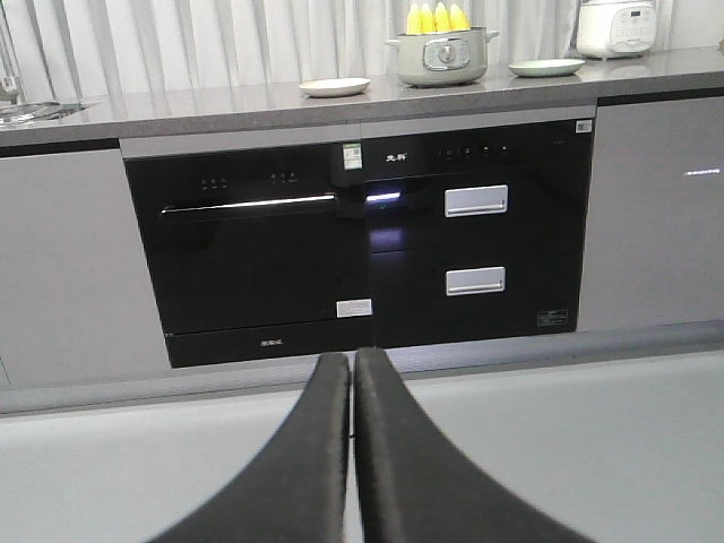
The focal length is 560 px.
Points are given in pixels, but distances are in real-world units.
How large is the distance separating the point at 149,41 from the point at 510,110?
1.22 meters

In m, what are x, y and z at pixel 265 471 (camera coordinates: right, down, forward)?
(-0.011, 0.029, 0.074)

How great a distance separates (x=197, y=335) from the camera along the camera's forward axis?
156.1cm

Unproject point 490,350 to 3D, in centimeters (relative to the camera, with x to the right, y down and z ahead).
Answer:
(42.2, 29.7, 164.9)

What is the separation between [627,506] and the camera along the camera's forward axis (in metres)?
1.17

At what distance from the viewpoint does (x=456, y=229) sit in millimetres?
1487

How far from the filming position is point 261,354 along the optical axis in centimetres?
160.2

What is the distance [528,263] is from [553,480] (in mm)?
556

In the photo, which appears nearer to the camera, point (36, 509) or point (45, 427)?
point (36, 509)

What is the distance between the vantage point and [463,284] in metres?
1.55

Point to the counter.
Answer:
(227, 108)

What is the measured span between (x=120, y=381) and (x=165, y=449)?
27.9cm

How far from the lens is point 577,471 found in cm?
127.7

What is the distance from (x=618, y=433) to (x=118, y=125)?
1.42m

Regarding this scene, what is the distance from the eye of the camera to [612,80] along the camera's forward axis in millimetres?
1342

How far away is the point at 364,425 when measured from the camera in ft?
0.30

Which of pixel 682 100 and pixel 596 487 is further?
pixel 682 100
